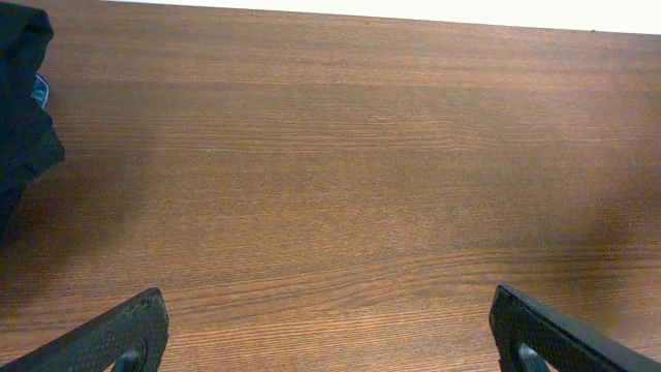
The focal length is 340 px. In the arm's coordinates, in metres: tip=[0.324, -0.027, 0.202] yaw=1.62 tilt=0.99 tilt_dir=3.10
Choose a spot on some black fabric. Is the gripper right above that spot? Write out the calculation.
Black fabric: at (31, 146)
Going straight down, the gripper lands at: (293, 354)
Gap right in the picture ≈ -0.214 m
Gap up in the picture ≈ 0.135 m
Picture right, in the arm's axes = (cos(yaw), sin(yaw)) = (cos(1.62), sin(1.62)) = (-0.049, 0.999)
Picture up, in the arm's axes = (-sin(yaw), cos(yaw)) = (-0.999, -0.049)
Move = gap right * picture right + gap up * picture up = -0.214 * (-0.049, 0.999) + 0.135 * (-0.999, -0.049) = (-0.124, -0.220) m
Target = tip + move = (0.324, -0.027) + (-0.124, -0.220) = (0.200, -0.247) m
Length of the move = sqrt((-0.124)^2 + (-0.220)^2) = 0.253 m
Lined up (within 0.02 m)? 0.253 >= 0.02, so no
